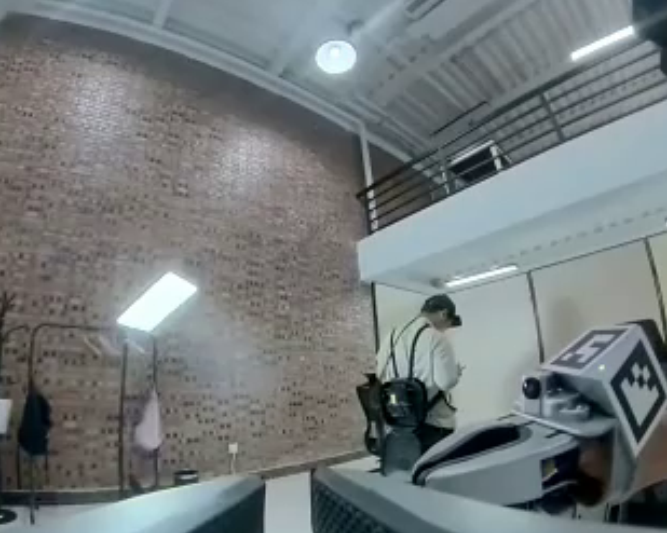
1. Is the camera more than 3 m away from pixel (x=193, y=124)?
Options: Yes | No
Yes
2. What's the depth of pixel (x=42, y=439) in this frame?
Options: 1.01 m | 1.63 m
1.63 m
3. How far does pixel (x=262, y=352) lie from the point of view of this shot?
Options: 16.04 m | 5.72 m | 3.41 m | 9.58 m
3.41 m
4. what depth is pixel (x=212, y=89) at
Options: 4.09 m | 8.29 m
4.09 m
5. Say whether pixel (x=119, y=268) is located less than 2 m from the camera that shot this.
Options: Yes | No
No
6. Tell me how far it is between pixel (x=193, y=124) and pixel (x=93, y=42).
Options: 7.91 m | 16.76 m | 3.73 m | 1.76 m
1.76 m
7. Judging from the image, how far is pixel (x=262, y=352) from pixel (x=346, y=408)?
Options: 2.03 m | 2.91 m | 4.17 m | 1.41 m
1.41 m
